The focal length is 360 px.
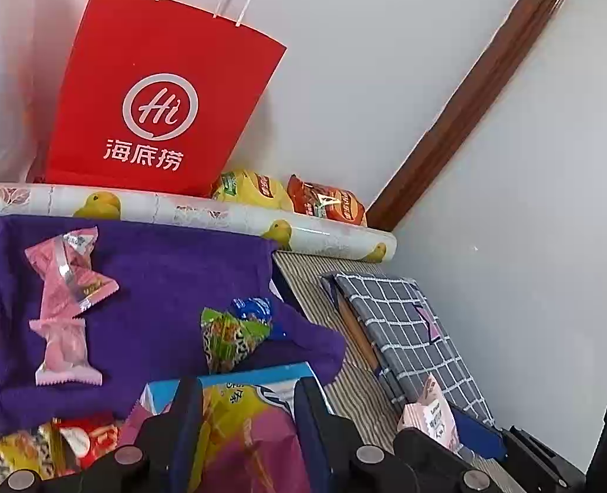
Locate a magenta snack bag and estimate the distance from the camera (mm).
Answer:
(248, 480), 94 mm

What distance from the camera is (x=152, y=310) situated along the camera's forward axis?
0.339m

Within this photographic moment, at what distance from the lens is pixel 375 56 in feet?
1.842

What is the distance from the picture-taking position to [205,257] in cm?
43.3

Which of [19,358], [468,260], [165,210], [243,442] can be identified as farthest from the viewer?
[468,260]

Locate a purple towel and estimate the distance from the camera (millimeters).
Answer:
[159,293], 361 millimeters

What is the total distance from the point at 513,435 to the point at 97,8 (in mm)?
483

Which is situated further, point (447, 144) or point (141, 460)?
point (447, 144)

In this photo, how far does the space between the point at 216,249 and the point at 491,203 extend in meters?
0.562

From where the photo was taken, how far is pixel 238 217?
1.520 ft

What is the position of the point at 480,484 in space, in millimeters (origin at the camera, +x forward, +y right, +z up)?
(64, 44, -52)

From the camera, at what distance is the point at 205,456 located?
97 millimetres

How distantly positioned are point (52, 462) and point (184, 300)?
0.229 m

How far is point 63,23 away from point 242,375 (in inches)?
17.74

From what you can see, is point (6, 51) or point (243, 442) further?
point (6, 51)

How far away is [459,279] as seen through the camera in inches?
28.39

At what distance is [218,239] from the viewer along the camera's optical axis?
1.460 ft

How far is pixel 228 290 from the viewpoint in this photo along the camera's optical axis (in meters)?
0.420

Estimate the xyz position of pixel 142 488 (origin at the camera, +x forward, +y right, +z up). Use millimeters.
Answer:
(59, -33, -52)
